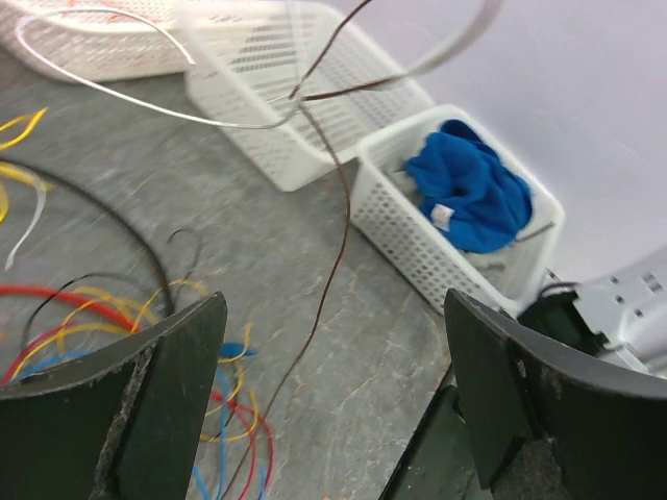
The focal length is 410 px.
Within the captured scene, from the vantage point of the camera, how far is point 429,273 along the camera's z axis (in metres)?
0.483

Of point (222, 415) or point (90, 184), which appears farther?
point (90, 184)

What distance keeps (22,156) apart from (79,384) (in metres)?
0.411

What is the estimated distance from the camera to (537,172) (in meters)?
0.682

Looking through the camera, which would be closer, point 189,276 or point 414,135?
point 189,276

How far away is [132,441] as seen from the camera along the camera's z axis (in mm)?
82

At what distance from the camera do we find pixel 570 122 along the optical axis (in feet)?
2.055

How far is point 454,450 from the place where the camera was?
0.413m

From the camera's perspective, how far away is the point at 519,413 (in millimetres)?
89

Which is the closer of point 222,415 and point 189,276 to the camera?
point 222,415

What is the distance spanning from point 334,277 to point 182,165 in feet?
0.709

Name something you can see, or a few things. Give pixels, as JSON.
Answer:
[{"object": "thin dark wire", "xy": [338, 260]}]

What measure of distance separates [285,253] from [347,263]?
0.082 metres

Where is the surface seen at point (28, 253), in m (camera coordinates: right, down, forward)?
(-0.253, 0.002, 0.329)

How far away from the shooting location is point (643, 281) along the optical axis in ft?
1.176

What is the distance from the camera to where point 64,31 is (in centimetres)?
39.1

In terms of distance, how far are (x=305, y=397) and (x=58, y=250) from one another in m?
0.249

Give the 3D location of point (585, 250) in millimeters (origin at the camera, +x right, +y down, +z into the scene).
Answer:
(421, -2, 694)
